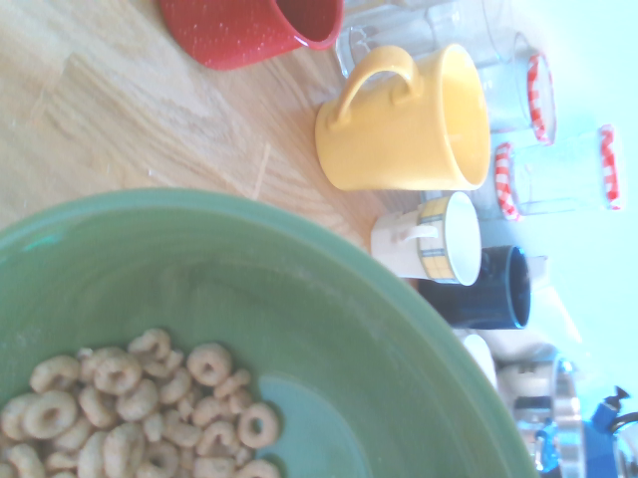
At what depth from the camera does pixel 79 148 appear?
29.3 cm

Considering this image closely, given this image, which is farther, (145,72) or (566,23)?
(566,23)

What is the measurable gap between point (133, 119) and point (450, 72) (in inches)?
9.56

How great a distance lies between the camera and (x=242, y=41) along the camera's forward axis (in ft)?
1.124

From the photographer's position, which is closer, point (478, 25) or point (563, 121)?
point (478, 25)

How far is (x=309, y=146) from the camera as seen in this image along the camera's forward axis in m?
0.464

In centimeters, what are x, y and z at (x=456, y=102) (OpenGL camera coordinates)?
(10.7, 10.4, -48.1)

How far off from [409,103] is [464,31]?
0.336ft

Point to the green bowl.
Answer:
[329, 328]

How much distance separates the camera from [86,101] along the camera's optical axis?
0.298m

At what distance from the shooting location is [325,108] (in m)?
0.475

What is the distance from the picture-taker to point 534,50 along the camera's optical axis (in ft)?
1.814

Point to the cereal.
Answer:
[140,408]

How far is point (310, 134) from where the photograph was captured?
0.468 meters

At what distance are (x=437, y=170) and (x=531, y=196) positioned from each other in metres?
0.230

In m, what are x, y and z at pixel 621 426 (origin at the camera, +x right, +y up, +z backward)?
(0.400, -0.258, -0.811)

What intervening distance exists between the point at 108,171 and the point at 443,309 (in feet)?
1.321

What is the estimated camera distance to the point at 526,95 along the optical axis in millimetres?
517

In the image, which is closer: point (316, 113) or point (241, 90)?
point (241, 90)
